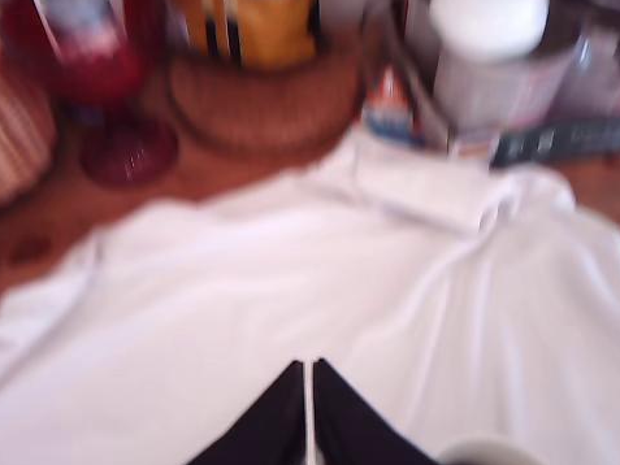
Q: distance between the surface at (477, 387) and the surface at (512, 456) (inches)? 4.0 in
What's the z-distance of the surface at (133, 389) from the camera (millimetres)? 469 mm
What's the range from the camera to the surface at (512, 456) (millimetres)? 342 mm
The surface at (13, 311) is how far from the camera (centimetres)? 50.1 cm
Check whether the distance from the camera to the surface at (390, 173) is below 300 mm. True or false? false
